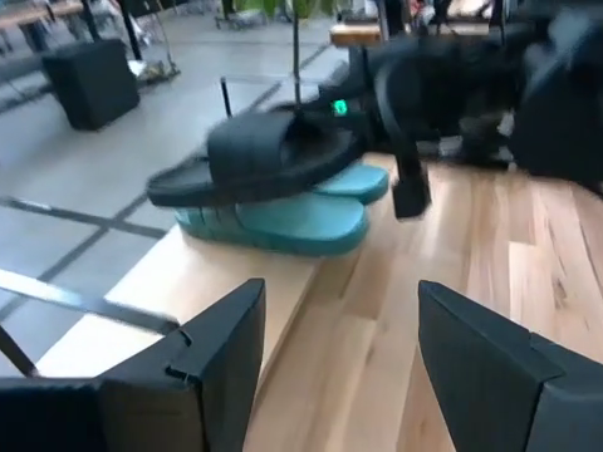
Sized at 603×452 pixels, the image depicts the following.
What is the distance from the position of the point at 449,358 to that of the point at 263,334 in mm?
44

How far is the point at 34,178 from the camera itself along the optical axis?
2785 millimetres

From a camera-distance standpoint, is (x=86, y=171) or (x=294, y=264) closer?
(x=294, y=264)

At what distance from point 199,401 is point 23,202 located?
298.9 centimetres

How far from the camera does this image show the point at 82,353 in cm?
42.5

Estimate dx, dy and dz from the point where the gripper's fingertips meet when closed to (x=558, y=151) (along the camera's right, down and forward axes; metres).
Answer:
(0.130, -0.062, 0.112)

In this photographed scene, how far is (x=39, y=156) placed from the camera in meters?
3.078

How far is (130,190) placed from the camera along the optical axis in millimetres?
2548

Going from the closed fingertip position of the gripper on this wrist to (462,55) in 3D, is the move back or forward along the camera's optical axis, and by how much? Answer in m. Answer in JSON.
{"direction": "forward", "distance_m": 0.173}

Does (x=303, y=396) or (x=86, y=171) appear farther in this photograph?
(x=86, y=171)

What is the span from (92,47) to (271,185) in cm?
376.8

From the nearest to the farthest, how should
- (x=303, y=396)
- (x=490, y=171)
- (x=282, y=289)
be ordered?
(x=303, y=396) < (x=282, y=289) < (x=490, y=171)

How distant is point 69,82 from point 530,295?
382.8 cm

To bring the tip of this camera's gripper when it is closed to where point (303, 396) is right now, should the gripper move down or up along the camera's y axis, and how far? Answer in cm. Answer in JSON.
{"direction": "down", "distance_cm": 14.2}

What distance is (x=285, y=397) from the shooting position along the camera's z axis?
1.260ft

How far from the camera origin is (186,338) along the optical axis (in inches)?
2.86

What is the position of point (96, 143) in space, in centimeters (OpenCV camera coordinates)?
(-159.5, -63.9, 318.9)

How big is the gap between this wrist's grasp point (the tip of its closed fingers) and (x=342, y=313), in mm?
363

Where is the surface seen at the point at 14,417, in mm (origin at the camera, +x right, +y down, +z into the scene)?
(-25, 17, 36)

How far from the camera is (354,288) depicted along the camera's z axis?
49.4 cm

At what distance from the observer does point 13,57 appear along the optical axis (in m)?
3.485

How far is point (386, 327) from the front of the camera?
0.442 meters

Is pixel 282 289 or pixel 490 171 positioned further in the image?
pixel 490 171

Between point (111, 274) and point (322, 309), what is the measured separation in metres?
1.725

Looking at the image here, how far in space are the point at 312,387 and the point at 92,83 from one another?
3.769 meters

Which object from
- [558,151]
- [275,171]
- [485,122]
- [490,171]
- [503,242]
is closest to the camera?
[558,151]

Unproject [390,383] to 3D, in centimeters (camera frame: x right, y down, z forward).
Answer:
(8.5, 15.2, 38.8)
